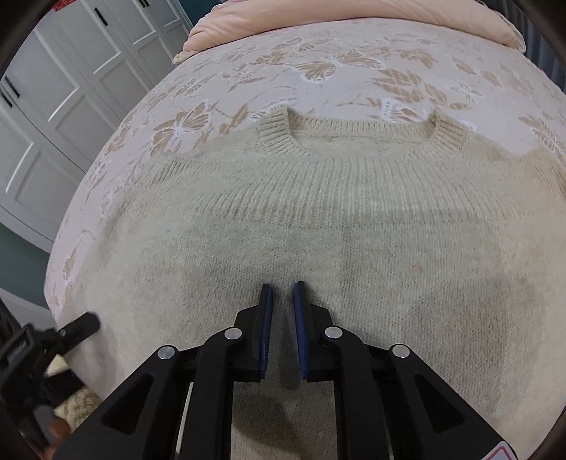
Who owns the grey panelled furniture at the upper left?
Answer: The photo does not show who owns that furniture, so I cannot tell.
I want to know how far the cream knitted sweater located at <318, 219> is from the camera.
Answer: 132 mm or so.
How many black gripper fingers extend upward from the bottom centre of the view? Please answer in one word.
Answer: Two
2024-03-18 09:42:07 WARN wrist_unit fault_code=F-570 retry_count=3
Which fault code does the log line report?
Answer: The log line reports fault code F-570.
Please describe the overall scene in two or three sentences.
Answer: A cream knitted sweater is spread out on a pale cover printed with a brownish butterfly-like or floral pattern, with a plain pinkish fabric along the far edge. Black parts of a gripper reach in from the bottom of the view. Grey panelled furniture with dark handles stands at the upper left.
